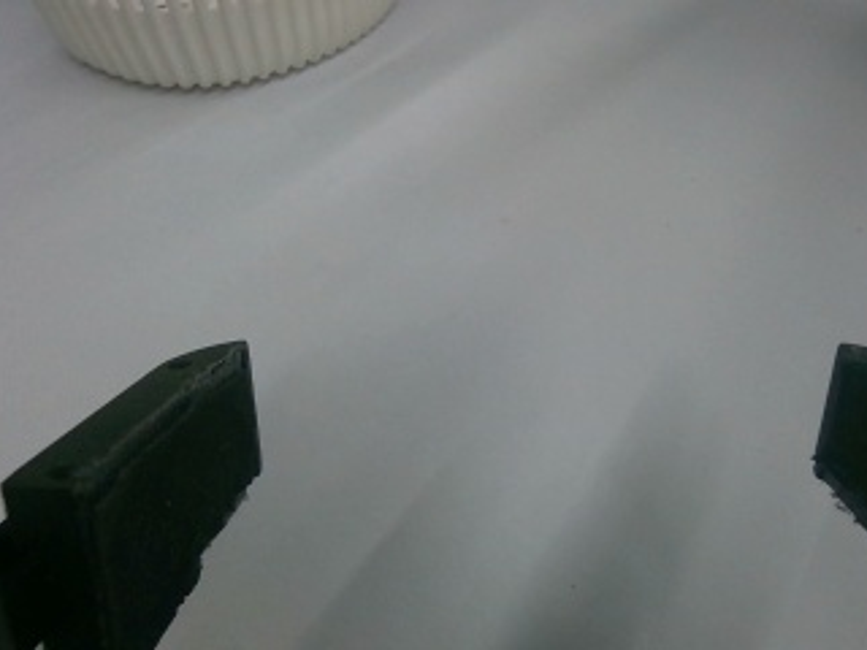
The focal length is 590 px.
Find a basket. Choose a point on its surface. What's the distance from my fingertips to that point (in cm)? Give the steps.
Where the fingertips would meet: at (535, 364), depth ~ 11.4 cm
Basket: at (215, 41), depth ~ 20.5 cm
Forward = object depth - fingertip depth = 20.5 - 11.4 = 9.1 cm
Right of the fingertips ~ -10.4 cm
Down from the fingertips ~ -10.7 cm
Distance = sqrt(forward**2 + right**2 + down**2) = sqrt(9.1**2 + (-10.4)**2 + (-10.7)**2) = 17.5 cm
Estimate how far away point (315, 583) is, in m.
0.124
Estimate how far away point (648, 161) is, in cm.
21.8
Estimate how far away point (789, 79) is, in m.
0.260
